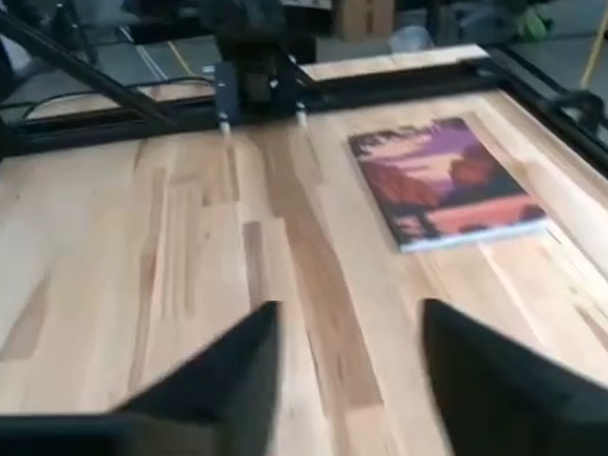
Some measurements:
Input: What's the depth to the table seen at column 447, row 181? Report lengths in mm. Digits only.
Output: 507
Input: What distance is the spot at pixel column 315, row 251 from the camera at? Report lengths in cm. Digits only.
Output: 44.5
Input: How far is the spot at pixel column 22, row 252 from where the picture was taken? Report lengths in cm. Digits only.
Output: 47.6
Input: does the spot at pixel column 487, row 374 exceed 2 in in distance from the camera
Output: yes
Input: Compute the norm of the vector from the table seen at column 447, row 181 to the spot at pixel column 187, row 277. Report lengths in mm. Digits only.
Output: 295
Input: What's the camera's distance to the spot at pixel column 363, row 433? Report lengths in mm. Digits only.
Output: 309
